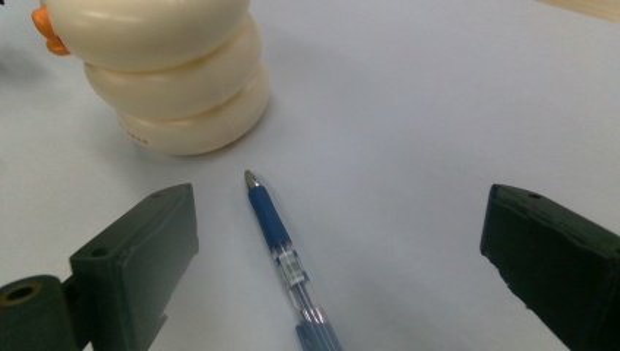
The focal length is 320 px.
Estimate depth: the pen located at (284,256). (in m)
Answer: 0.153
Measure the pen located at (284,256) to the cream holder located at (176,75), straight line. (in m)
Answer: 0.105
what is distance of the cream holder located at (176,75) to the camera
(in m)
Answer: 0.159
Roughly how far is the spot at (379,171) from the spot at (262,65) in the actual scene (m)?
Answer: 0.108
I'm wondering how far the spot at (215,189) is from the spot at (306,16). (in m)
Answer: 0.201
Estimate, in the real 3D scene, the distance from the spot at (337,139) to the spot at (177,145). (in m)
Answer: 0.099
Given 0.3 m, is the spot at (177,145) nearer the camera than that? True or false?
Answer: True
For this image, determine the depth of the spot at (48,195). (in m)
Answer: 0.196
